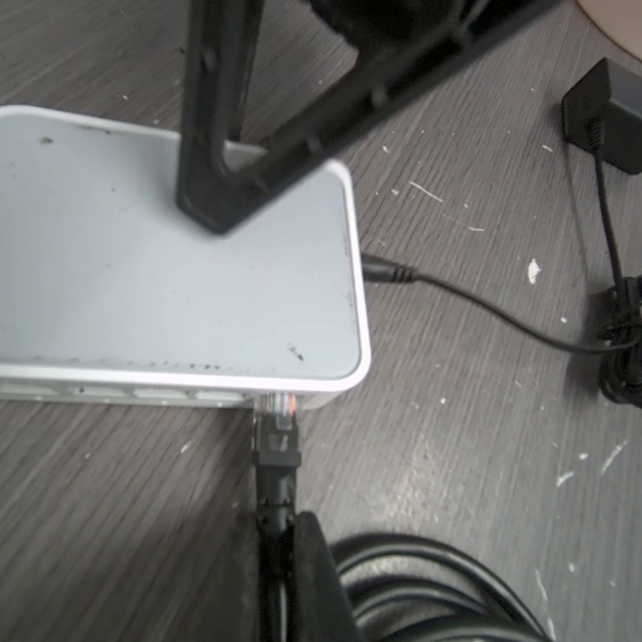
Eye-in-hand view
Operator check: the plug left or right of TCP?
1. left 2. right
Answer: 2
camera view, up or down, to get the fingers pointed at the plug
1. up 2. down
Answer: 1
Along the gripper's pointing direction, would the plug lie beyond a 70 mm advance?
1. Yes 2. No
Answer: 1
